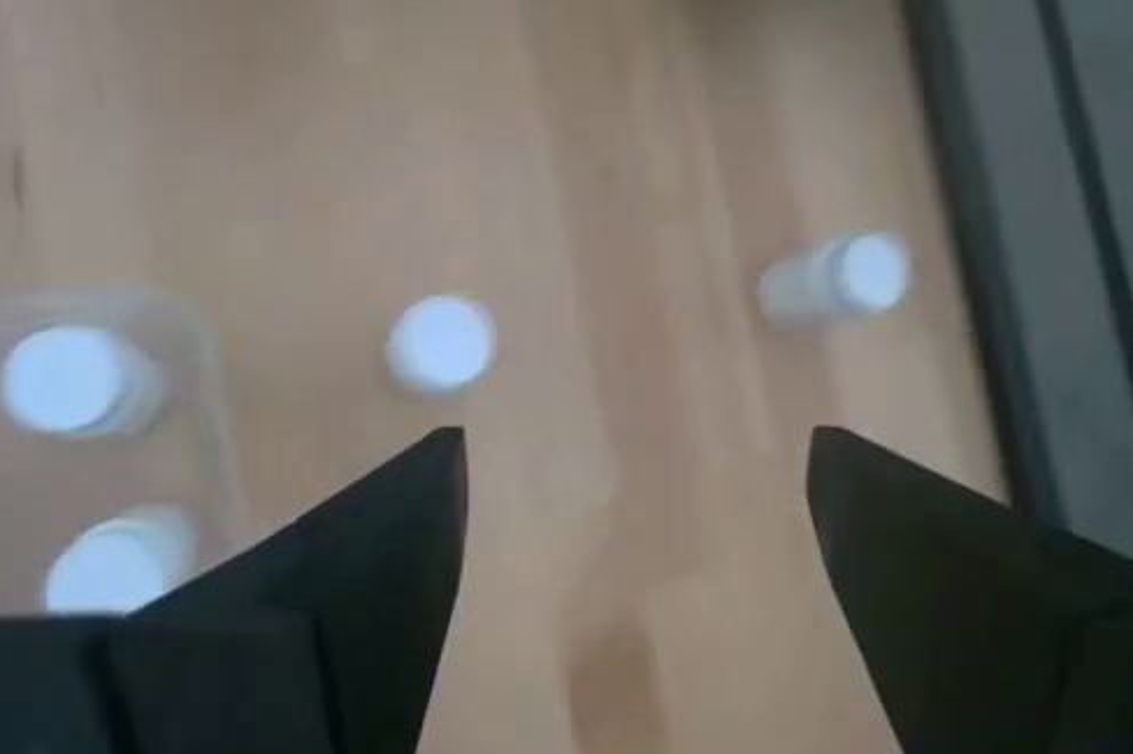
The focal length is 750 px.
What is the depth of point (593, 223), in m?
0.407
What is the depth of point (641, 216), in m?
0.416
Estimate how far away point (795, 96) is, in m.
0.453
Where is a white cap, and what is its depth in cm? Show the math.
Pixel: (442, 342)
Opposite edges: (388, 344), (495, 344)
Size in pixels = 495 - 388 = 107 px
True size ~ 4.4 cm
Depth = focal length * true size / size in pixels = 750 * 4.4 / 107 = 30.8 cm
